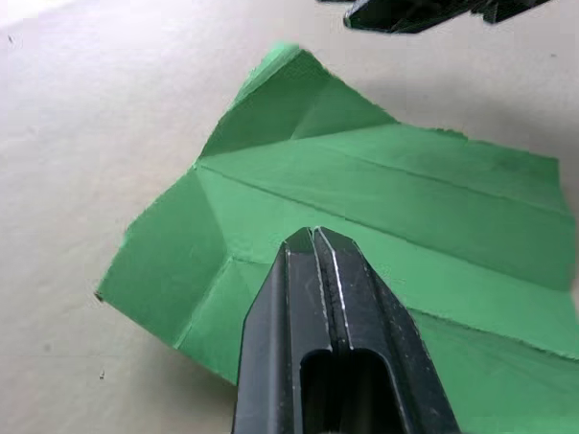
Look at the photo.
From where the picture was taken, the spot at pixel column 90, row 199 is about 13.0 centimeters away.
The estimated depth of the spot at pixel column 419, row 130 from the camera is 18.3 centimeters.
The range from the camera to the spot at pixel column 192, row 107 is 16.9 centimeters.
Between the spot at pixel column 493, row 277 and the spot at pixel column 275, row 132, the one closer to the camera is the spot at pixel column 493, row 277.
